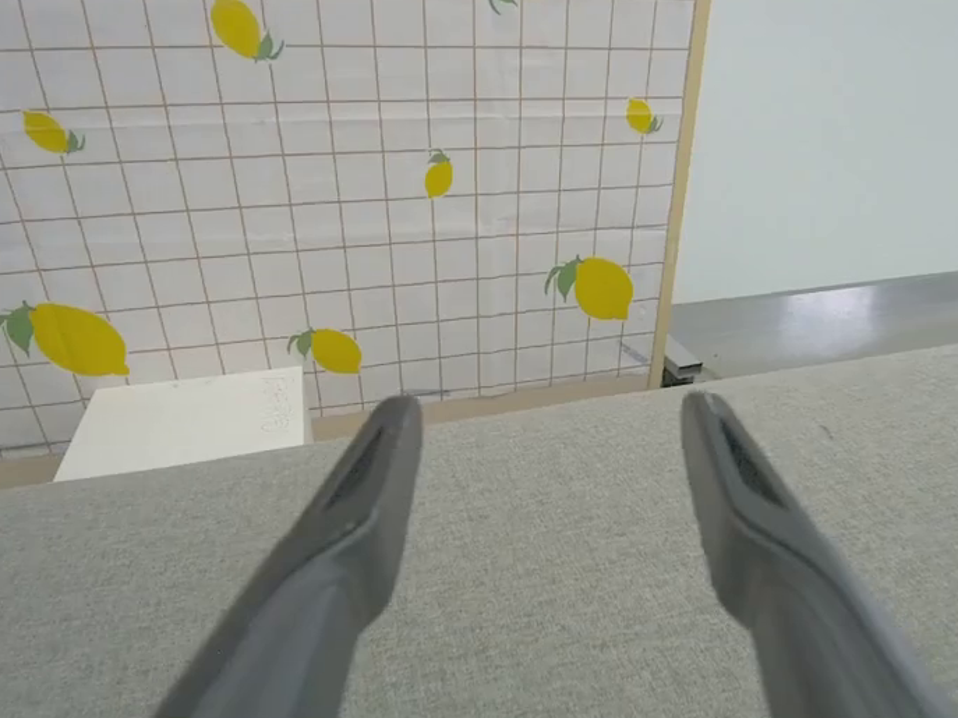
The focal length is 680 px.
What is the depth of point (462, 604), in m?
0.221
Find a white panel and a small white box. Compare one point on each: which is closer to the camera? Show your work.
White panel: at (957, 88), depth ≈ 110.7 cm
Small white box: at (183, 420), depth ≈ 70.9 cm
Comparison: 70.9 < 110.7
Closer to the camera: small white box
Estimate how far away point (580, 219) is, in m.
0.820
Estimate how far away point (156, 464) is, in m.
0.644
